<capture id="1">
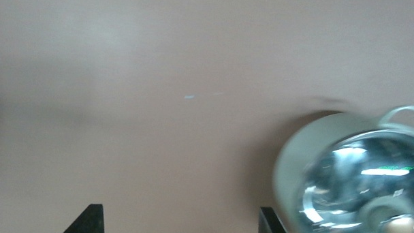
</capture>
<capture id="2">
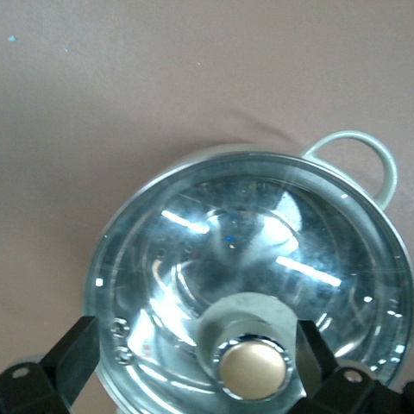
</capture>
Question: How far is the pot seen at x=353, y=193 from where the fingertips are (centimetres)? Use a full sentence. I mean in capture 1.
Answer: The separation between the fingertips and the pot seen at x=353, y=193 measures 36.6 centimetres.

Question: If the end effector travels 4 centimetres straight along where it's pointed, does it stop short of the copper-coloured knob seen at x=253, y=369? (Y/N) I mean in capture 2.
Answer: N.

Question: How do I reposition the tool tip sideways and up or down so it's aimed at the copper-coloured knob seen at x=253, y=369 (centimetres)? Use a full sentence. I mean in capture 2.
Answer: In the wrist camera view, aligning the jaws with the copper-coloured knob seen at x=253, y=369 takes a move of 2.9 centimetres to the right and 2.8 centimetres down.

